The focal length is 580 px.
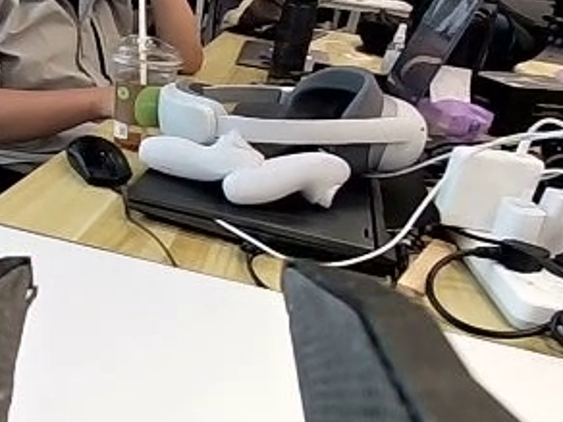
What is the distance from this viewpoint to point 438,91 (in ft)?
3.535

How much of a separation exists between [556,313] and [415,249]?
14.4 centimetres

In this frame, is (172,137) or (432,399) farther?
(172,137)

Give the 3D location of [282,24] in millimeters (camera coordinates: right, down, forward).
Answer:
(-5, -397, 1310)

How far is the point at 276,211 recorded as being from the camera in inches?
22.90

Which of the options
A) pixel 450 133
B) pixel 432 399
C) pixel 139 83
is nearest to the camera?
pixel 432 399

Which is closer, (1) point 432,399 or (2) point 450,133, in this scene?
(1) point 432,399

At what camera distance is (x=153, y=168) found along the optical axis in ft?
2.015

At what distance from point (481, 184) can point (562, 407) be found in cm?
24.8

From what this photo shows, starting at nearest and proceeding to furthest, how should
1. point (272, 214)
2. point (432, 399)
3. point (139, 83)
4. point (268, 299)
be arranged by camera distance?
1. point (432, 399)
2. point (268, 299)
3. point (272, 214)
4. point (139, 83)

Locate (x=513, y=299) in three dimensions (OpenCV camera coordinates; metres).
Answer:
(0.187, 0.075, 0.531)

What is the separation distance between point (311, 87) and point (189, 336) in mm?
464

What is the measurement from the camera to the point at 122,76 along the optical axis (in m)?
0.702

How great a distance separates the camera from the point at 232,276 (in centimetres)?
49.5

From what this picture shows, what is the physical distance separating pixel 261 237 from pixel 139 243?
0.113 meters

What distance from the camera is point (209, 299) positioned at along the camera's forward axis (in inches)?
17.39

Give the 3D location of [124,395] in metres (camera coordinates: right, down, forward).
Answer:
(-0.091, 0.109, 0.326)

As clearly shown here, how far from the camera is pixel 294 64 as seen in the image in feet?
4.384

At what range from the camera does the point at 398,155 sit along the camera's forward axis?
698 mm

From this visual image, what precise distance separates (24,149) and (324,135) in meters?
0.537

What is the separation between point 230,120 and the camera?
2.014 ft

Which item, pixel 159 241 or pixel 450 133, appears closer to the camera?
pixel 159 241
